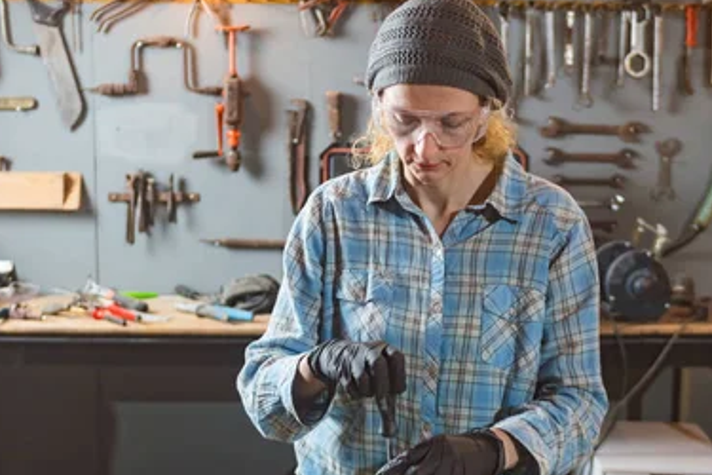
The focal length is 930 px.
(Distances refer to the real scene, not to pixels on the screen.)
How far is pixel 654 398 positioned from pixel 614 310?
0.69 meters

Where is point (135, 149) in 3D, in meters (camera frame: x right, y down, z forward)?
(-0.78, -0.31, 3.31)

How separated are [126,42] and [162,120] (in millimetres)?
291

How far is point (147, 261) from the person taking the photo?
3.35 meters

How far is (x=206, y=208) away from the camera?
3326 millimetres

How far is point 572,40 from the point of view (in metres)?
3.19

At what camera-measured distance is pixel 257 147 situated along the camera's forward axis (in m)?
3.30

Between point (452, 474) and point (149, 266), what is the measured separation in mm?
2250

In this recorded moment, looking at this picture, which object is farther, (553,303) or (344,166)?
(344,166)

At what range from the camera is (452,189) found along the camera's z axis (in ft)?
5.18

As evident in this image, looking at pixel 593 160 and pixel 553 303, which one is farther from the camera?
pixel 593 160

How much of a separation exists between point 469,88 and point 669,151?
2020mm

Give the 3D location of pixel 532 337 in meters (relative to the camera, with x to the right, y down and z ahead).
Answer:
(0.30, 0.17, 1.54)

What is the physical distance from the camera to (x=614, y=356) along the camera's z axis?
111 inches

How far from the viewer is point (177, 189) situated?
3.32m

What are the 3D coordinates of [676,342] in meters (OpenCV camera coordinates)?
(0.99, 0.32, 2.81)

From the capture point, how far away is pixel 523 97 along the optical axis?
10.6ft

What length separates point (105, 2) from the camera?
10.7 feet

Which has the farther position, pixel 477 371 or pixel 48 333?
pixel 48 333

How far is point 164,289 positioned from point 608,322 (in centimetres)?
156

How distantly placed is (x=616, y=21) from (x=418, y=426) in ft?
7.01
